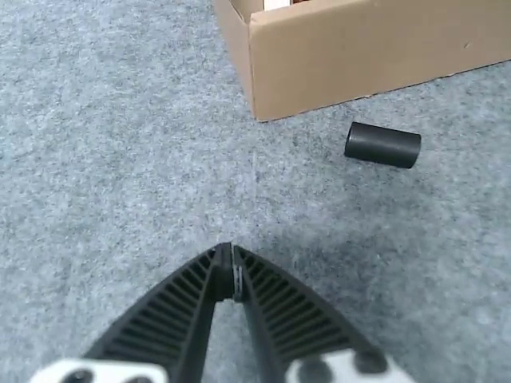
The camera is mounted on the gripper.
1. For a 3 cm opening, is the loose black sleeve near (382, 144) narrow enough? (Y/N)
Y
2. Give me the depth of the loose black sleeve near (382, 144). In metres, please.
0.179 m
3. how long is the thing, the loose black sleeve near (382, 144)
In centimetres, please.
3.5 cm
